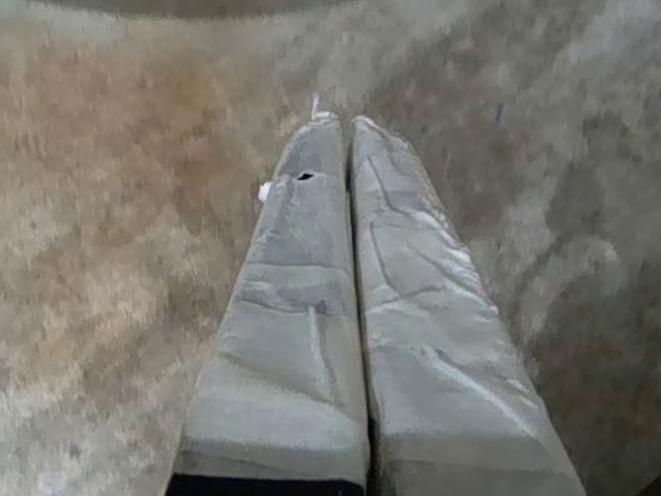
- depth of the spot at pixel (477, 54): 61.2 cm.
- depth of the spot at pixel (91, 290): 59.1 cm.
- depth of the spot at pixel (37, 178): 59.2 cm.
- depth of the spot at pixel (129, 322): 59.1 cm.
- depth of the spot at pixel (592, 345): 60.8 cm.
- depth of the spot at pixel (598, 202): 61.2 cm.
